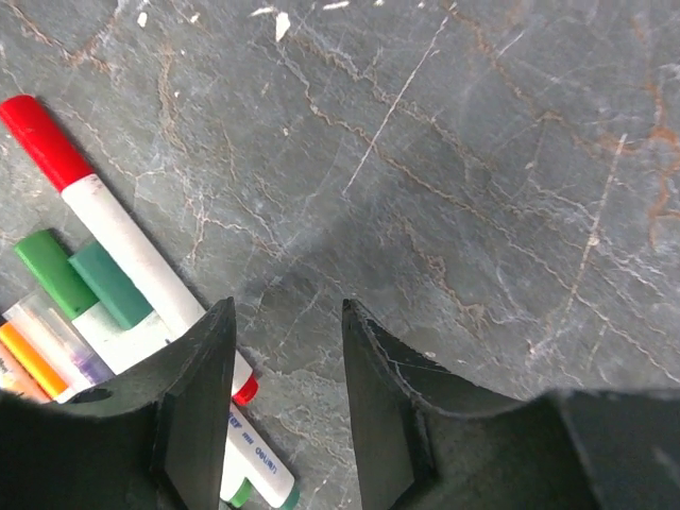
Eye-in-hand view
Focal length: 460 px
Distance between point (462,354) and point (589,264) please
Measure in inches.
2.1 inches
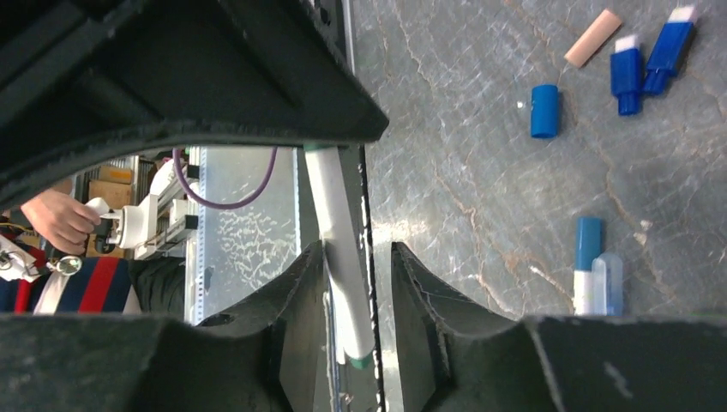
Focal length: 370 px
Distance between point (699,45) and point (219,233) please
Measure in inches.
25.2 inches
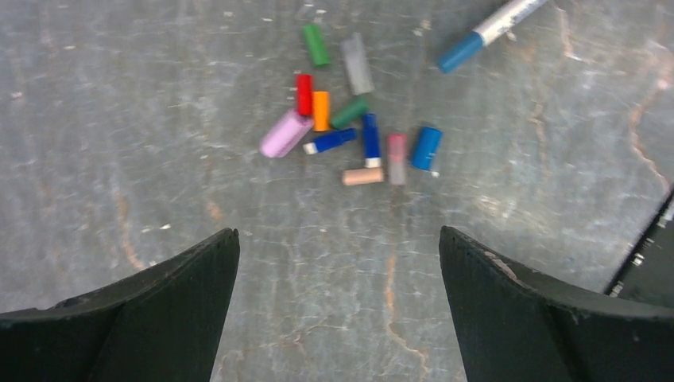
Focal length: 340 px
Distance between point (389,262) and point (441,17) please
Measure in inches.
7.7 inches
